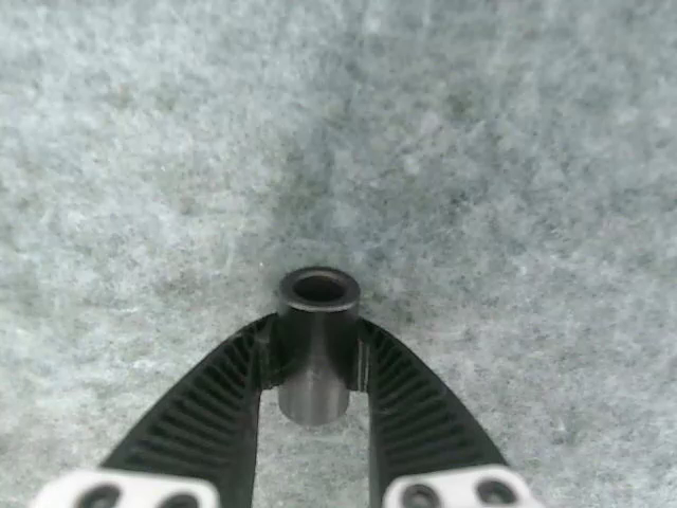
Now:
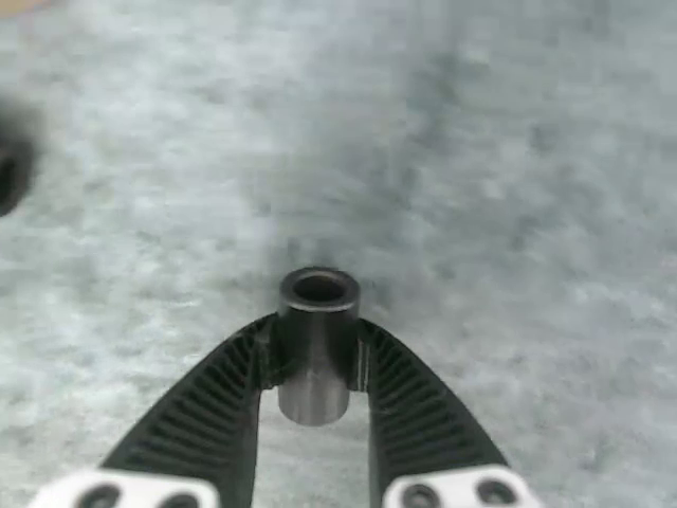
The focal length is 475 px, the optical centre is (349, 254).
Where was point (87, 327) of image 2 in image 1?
[40, 338]
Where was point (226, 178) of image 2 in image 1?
[151, 178]
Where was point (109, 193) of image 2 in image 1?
[39, 203]
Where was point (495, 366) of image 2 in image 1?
[452, 347]
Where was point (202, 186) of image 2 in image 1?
[128, 189]
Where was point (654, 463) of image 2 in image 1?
[634, 434]
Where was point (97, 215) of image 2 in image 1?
[32, 227]
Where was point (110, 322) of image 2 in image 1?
[62, 331]
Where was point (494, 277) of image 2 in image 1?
[438, 257]
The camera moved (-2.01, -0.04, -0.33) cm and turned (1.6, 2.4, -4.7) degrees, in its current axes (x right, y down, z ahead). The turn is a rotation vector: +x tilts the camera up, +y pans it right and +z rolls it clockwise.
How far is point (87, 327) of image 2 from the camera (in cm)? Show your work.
In image 1: (40, 338)
Lens distortion: small
With the camera's turn undone = (40, 338) rotated by (-1.6, -2.4, 4.7) degrees = (3, 327)
Disparity in x = 3 - 87 = -84 px
Pixels from centre = 3 - 349 = -346 px
Depth = (focal length * move right - pixels from centre * move ahead) / disparity = (475 * (-2.01) - (-346) * (-0.33)) / (-84) = (-954.75 - 114.18) / (-84) = -1068.93 / (-84) = 12.7 cm
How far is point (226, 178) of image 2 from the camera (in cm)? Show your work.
In image 1: (151, 178)
Lens distortion: small
With the camera's turn undone = (151, 178) rotated by (-1.6, -2.4, 4.7) degrees = (135, 173)
Disparity in x = 135 - 226 = -91 px
Pixels from centre = 135 - 349 = -214 px
Depth = (focal length * move right - pixels from centre * move ahead) / disparity = (475 * (-2.01) - (-214) * (-0.33)) / (-91) = (-954.75 - 70.62) / (-91) = -1025.37 / (-91) = 11.3 cm
